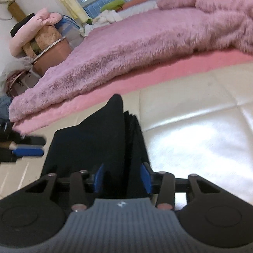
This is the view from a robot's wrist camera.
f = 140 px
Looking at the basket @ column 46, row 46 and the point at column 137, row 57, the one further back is the basket @ column 46, row 46.
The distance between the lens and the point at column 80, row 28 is 1.77 m.
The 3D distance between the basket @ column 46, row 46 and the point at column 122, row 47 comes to 1.72 m.
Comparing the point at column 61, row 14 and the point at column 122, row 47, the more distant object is the point at column 61, row 14.
